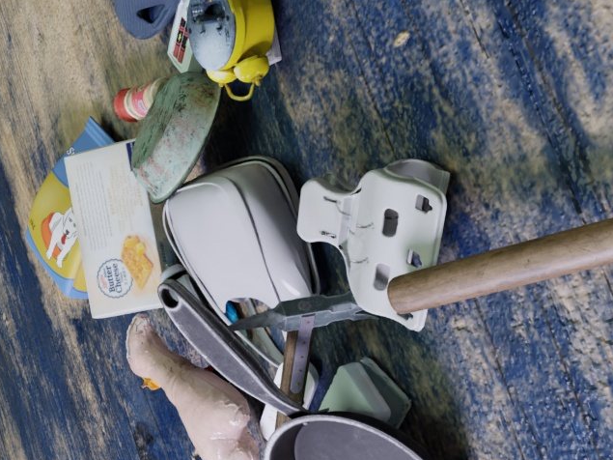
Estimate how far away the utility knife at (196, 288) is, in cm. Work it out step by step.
Edges: (173, 247), (250, 343)
True span across the line of sight ~ 14.6 cm
Apparent span = sqrt((250 - 173)**2 + (343 - 247)**2) = 123 px
Focal length ~ 890 px
Distance from the camera = focal length * true span / apparent span = 890 * 14.6 / 123 = 105.6 cm
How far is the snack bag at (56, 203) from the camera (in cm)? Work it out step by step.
Edges: (90, 117), (62, 292)
True span across the line of sight ~ 24.4 cm
Apparent span = sqrt((90 - 62)**2 + (292 - 117)**2) = 177 px
Distance from the camera = focal length * true span / apparent span = 890 * 24.4 / 177 = 122.7 cm
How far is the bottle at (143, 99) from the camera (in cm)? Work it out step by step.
Edges: (114, 97), (165, 82)
True span across the line of sight ~ 6.3 cm
Apparent span = sqrt((165 - 114)**2 + (97 - 82)**2) = 53 px
Distance from the camera = focal length * true span / apparent span = 890 * 6.3 / 53 = 105.8 cm
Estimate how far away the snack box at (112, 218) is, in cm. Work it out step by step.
Edges: (107, 147), (136, 313)
True span across the line of sight ~ 21.0 cm
Apparent span = sqrt((136 - 107)**2 + (313 - 147)**2) = 169 px
Distance from the camera = focal length * true span / apparent span = 890 * 21.0 / 169 = 110.6 cm
